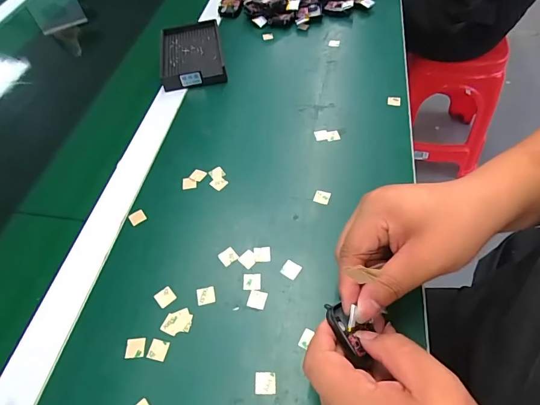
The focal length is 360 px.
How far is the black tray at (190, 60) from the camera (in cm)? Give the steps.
Endpoints: (160, 61), (222, 50)
Actual size ≈ 9.4 cm
Size in pixels = √((222 - 160)² + (61 - 50)²) = 63 px
Depth = focal length × actual size / size in pixels = 360 × 9.4 / 63 = 53.7 cm
